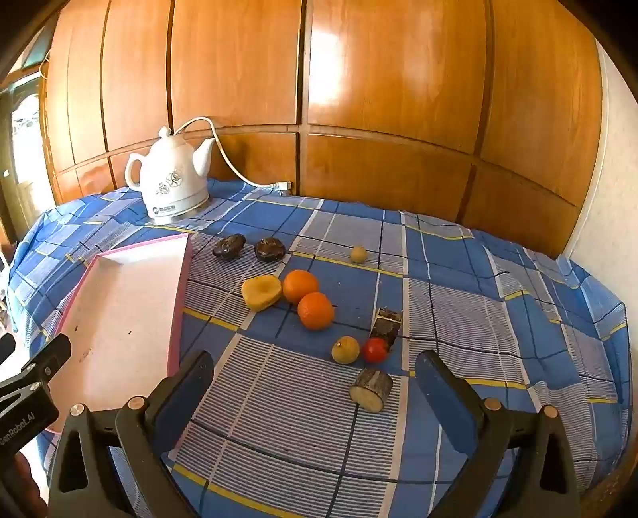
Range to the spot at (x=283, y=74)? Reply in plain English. The spot at (x=283, y=74) lies at roughly 375mm from the camera.
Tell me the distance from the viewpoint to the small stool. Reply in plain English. I can't see the small stool here.
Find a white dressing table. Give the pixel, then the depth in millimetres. I don't see the white dressing table anywhere in the frame.
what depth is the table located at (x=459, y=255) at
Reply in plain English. The image puts the table located at (x=459, y=255) at a depth of 377mm.
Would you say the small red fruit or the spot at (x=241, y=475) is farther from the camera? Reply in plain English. Measured from the camera, the farther of the small red fruit and the spot at (x=241, y=475) is the small red fruit.
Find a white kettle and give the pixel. (x=172, y=179)
